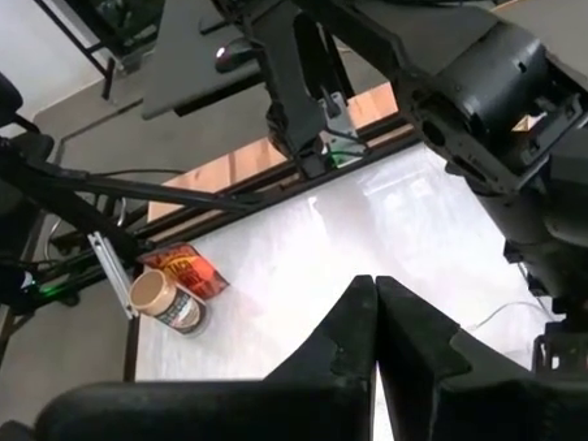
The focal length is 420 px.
Give me the depth of the surface at (407, 315).
(1) 7.9 cm (2) 14.0 cm
(1)
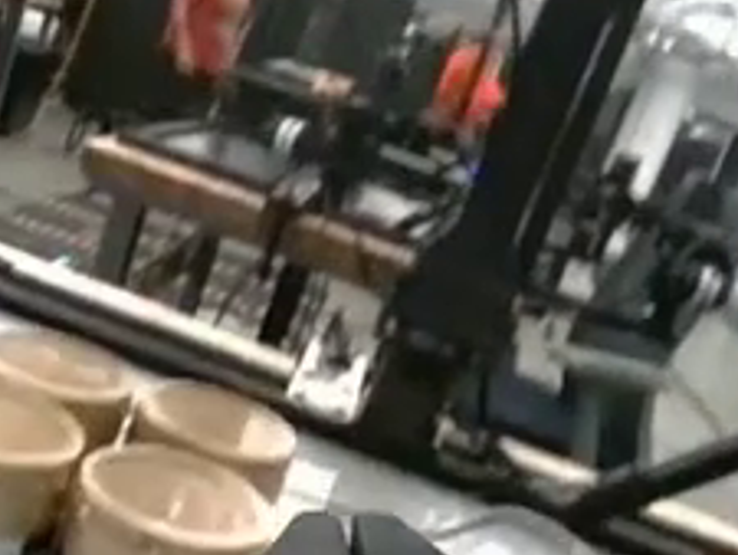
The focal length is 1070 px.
Give me the depth of the surface at (444, 238).
(1) 37.2 cm (2) 70.1 cm (3) 19.8 cm
(2)
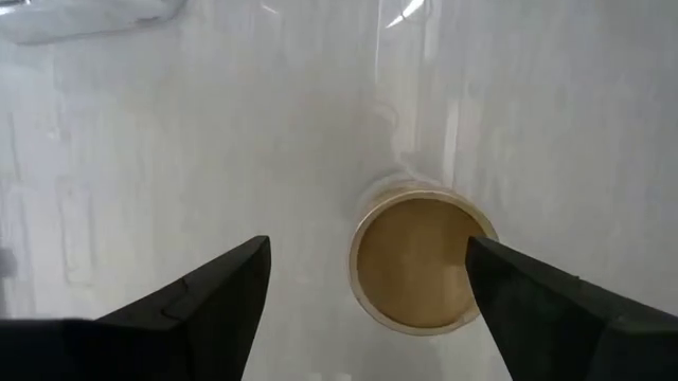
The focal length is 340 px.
Give me the depth of the surface at (168, 94).
(1) 23.8 cm (2) 12.0 cm (3) 93.3 cm (4) 47.1 cm
(1)
